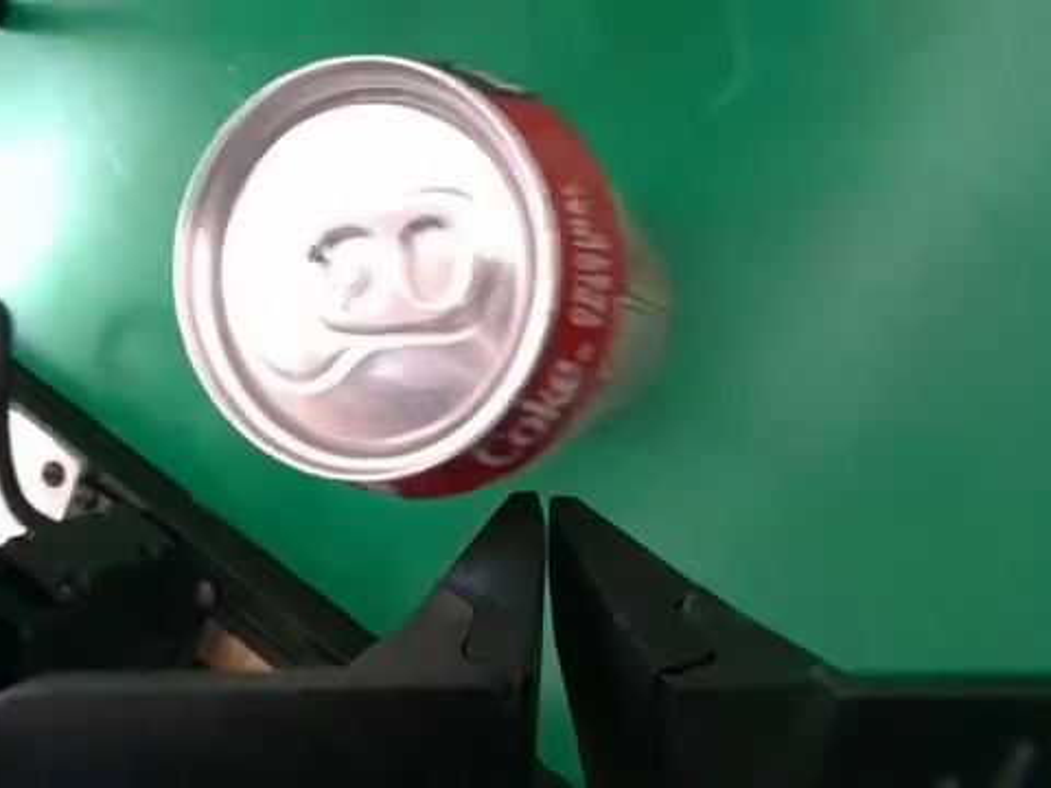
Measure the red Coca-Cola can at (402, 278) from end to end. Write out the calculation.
Real size ≈ 6.0 cm
Edge pixels: (273, 84), (526, 463)
Size in the image = √((526 − 273)² + (463 − 84)²) = 456 px
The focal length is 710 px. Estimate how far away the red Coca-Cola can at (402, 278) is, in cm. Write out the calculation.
Distance = focal length × real size / size in the image = 710 × 6.0 / 456 = 9.3 cm
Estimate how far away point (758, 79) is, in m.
0.18
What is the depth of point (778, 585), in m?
0.20
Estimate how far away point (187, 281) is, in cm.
9.9
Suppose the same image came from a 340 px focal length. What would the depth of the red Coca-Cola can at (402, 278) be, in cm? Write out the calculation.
Distance = focal length × real size / size in the image = 340 × 6.0 / 456 = 4.5 cm
